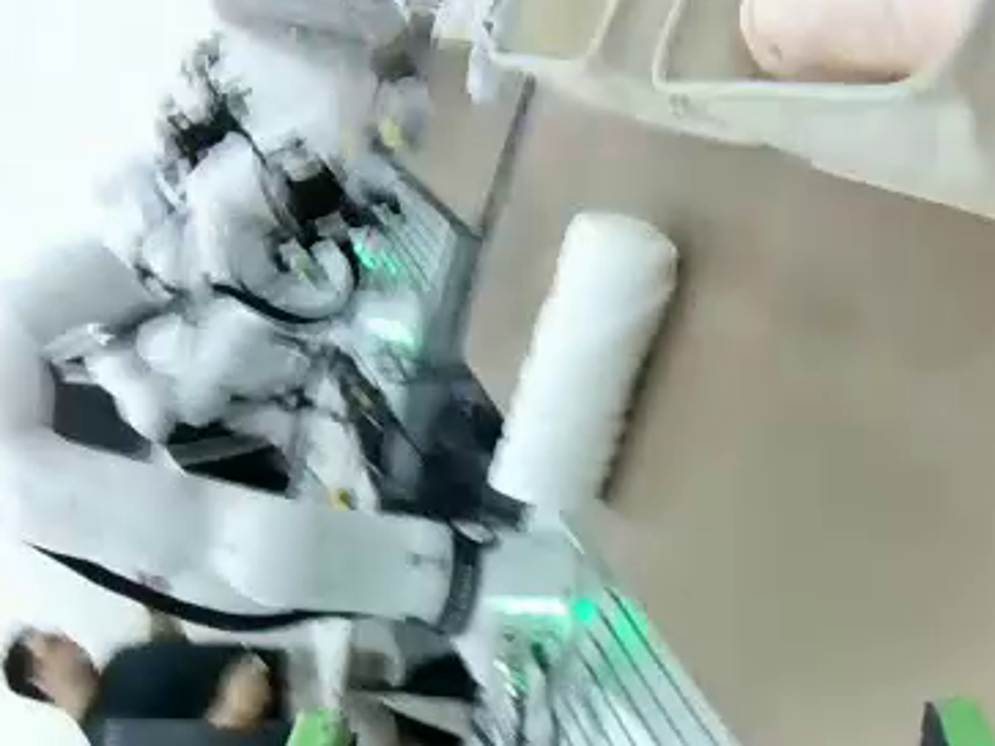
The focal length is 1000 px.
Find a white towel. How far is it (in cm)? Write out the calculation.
Location: (585, 357)
Edges: (536, 509), (635, 218)
Apparent size = √((635 - 536)² + (509 - 218)²) = 307 px
Real size ≈ 21.9 cm
Distance = focal length × real size / apparent size = 1000 × 21.9 / 307 = 71.3 cm
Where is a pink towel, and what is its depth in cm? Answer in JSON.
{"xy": [867, 1], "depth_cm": 42.2}
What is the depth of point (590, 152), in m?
0.915
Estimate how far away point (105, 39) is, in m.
3.983
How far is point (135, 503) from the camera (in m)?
0.891
